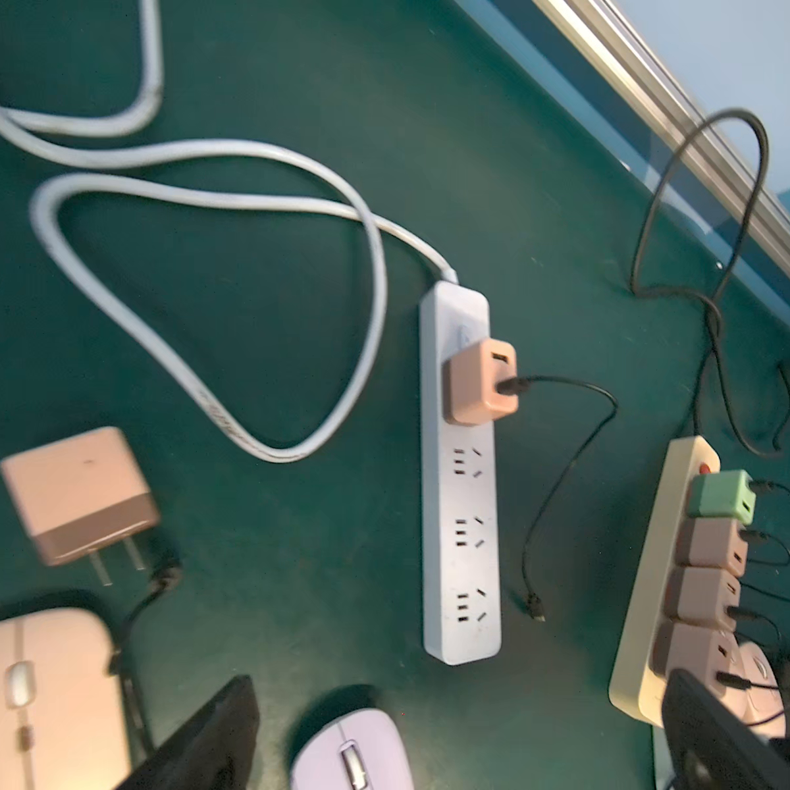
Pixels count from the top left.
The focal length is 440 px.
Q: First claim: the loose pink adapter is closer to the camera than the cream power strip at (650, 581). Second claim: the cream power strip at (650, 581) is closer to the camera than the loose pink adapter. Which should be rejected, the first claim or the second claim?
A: the second claim
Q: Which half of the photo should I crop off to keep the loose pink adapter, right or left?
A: right
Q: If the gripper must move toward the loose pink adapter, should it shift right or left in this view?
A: left
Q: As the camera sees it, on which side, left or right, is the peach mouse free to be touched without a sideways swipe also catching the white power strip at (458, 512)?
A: left
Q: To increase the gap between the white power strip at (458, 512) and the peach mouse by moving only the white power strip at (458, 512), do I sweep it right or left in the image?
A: right
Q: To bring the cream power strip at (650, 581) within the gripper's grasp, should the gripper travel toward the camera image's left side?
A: no
